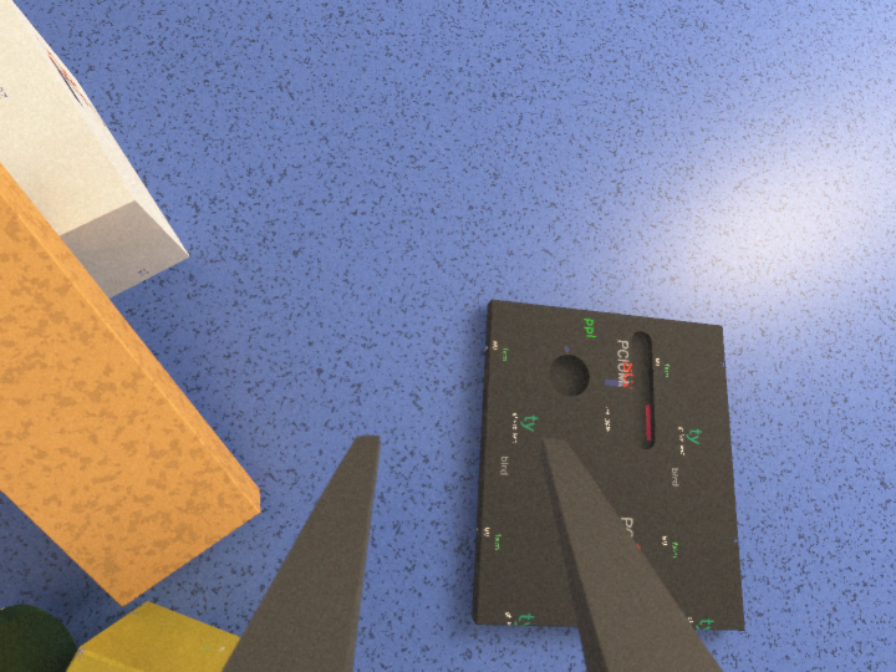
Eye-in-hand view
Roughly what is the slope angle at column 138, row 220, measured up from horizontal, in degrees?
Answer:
90 deg
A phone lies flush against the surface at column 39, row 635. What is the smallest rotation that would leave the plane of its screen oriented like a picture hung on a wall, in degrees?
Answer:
0 deg
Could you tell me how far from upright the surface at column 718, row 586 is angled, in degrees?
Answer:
90 deg
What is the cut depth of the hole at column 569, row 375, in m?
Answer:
0.005 m
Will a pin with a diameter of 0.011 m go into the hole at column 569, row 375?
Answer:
yes
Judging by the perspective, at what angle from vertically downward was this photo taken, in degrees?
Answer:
16 deg
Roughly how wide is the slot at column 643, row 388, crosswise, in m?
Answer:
0.010 m
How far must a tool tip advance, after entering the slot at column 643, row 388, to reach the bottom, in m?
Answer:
0.003 m
